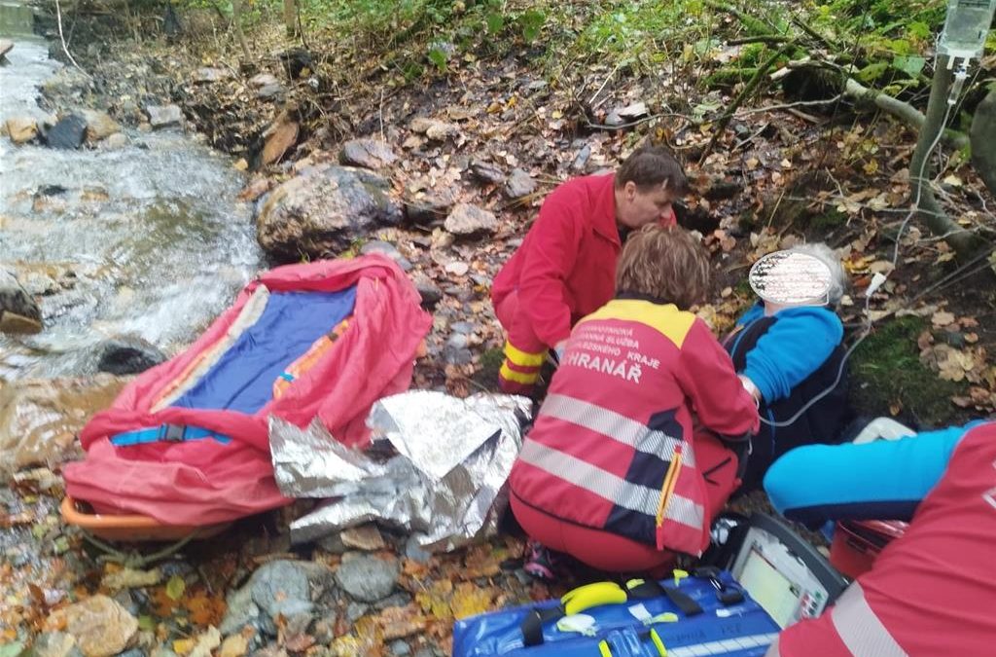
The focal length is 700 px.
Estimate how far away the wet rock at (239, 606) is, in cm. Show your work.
Opposite edges: (219, 629), (259, 609)
Physical span ≈ 15.6 cm
Span in the image = √((259 − 219)² + (629 − 609)²) = 45 px
Depth = focal length × physical span / span in the image = 700 × 15.6 / 45 = 242.7 cm
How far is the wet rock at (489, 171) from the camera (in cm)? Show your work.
Opposite edges: (469, 170), (504, 175)
Physical span ≈ 28.6 cm
Span in the image = √((504 − 469)² + (175 − 170)²) = 35 px
Depth = focal length × physical span / span in the image = 700 × 28.6 / 35 = 572.0 cm
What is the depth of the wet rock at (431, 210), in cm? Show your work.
Opposite edges: (403, 210), (453, 203)
Physical span ≈ 39.3 cm
Span in the image = √((453 − 403)² + (210 − 203)²) = 50 px
Depth = focal length × physical span / span in the image = 700 × 39.3 / 50 = 550.2 cm
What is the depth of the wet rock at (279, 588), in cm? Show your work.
Opposite edges: (246, 584), (310, 584)
Physical span ≈ 22.8 cm
Span in the image = 310 − 246 = 64 px
Depth = focal length × physical span / span in the image = 700 × 22.8 / 64 = 249.4 cm
